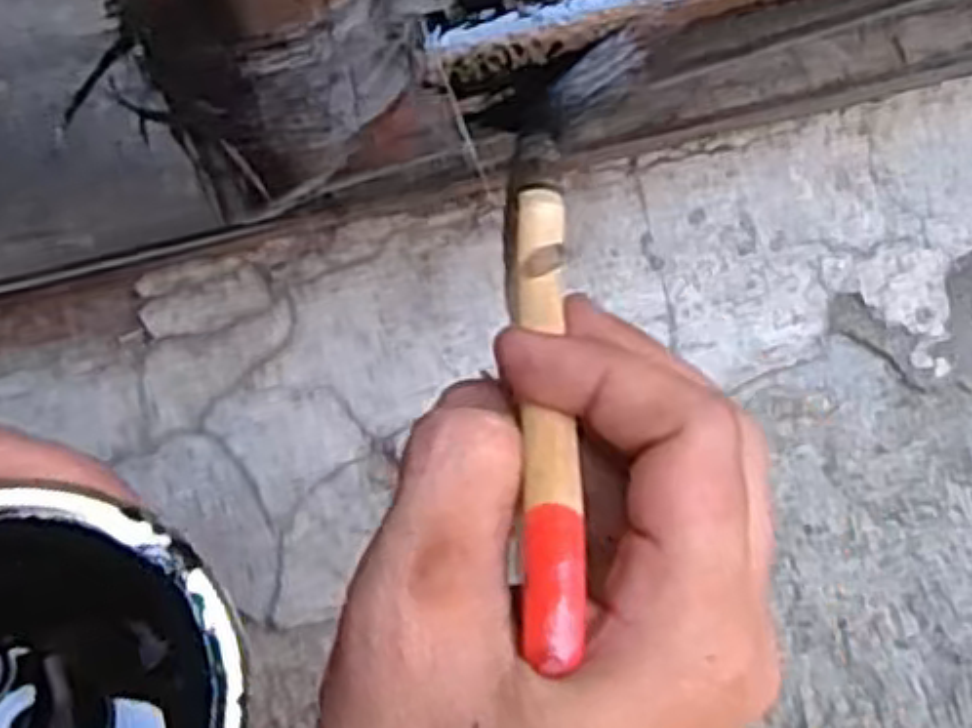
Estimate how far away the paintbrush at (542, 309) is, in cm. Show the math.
Opposite edges: (603, 36), (538, 672)
Actual size across the view ≈ 13.5 cm
Apparent size = √((603 - 538)² + (672 - 36)²) = 639 px
Focal length ≈ 1200 px
Distance = focal length × actual size / apparent size = 1200 × 13.5 / 639 = 25.4 cm
